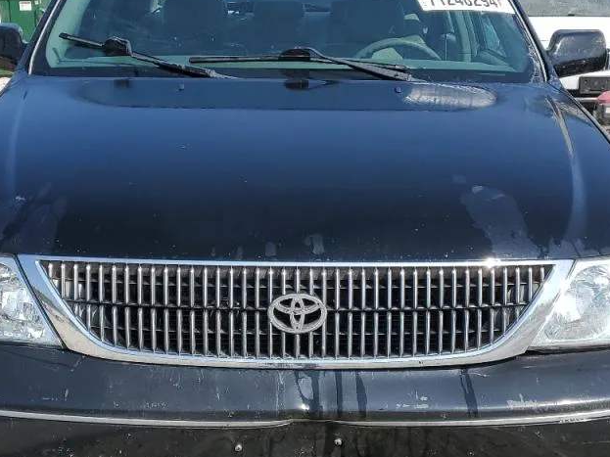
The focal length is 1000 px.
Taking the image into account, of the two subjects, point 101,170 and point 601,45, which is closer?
point 101,170

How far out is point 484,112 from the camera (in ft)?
9.23

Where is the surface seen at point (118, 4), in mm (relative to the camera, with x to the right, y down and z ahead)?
(-650, -781, 3507)

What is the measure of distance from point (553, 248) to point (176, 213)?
2.63 ft

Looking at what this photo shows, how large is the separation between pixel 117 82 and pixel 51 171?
2.54 ft

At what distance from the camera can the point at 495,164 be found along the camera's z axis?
7.89 feet

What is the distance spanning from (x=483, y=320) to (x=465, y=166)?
1.48 feet

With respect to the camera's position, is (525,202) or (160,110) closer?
(525,202)

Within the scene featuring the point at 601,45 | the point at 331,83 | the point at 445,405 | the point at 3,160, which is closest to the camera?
the point at 445,405

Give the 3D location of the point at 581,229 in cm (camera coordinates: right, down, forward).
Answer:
(60, 0, 220)

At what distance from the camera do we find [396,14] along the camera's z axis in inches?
137

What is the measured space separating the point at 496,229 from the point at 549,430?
1.41ft

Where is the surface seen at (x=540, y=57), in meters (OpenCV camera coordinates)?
(0.78, -0.56, 3.37)

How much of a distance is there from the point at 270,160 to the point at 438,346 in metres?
0.62

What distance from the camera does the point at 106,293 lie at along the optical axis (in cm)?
204

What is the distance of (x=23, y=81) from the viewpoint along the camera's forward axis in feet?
10.2

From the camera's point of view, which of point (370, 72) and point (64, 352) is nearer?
point (64, 352)

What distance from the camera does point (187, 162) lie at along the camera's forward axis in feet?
7.72

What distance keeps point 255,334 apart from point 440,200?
20.4 inches

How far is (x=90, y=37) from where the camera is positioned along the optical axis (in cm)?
337

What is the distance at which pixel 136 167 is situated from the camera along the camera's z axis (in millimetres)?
2331

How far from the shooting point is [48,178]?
228 cm

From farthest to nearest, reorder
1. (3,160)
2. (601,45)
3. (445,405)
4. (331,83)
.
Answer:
1. (601,45)
2. (331,83)
3. (3,160)
4. (445,405)
